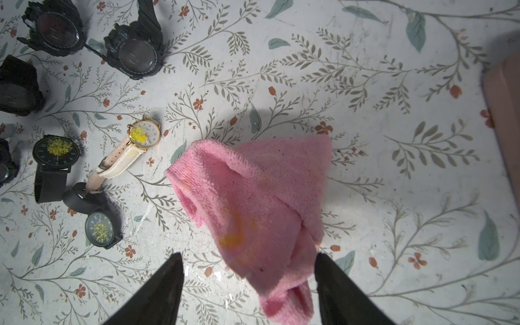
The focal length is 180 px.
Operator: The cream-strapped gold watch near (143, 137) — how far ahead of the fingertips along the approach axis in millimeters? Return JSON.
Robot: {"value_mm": 131}
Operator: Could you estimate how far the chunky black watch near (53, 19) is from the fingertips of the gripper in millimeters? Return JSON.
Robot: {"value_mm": 360}
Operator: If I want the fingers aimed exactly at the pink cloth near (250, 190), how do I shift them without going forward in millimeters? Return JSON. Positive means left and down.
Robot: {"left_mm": 2, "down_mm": -9}
